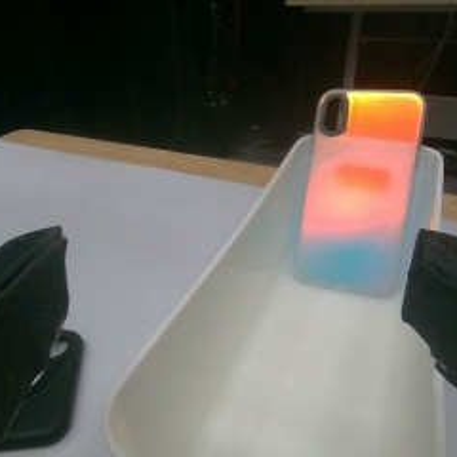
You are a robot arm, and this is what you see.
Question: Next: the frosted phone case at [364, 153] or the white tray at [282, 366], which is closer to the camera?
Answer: The white tray

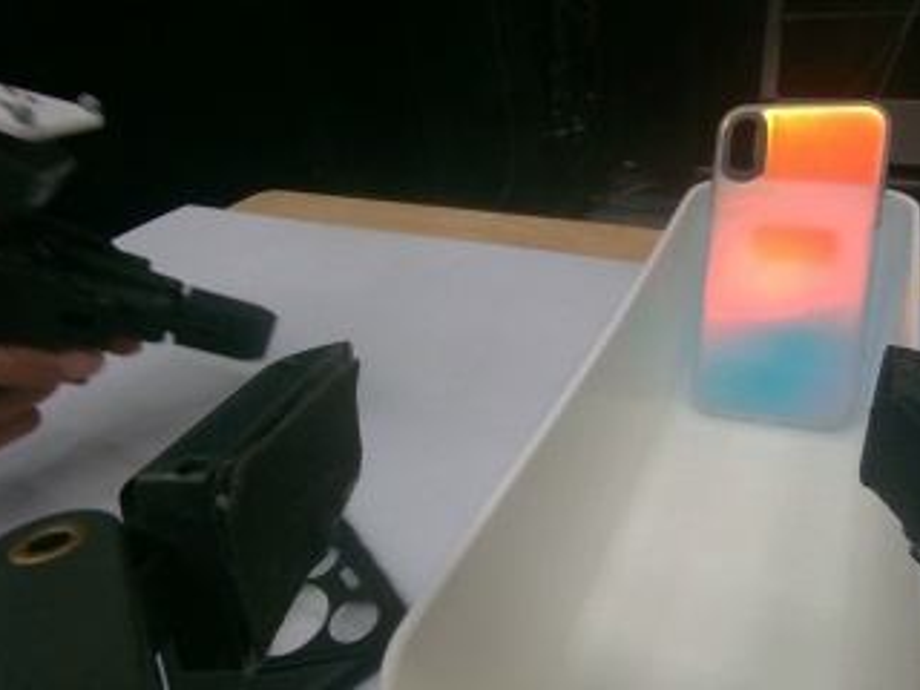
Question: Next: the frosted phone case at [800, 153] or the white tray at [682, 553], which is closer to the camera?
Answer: The white tray

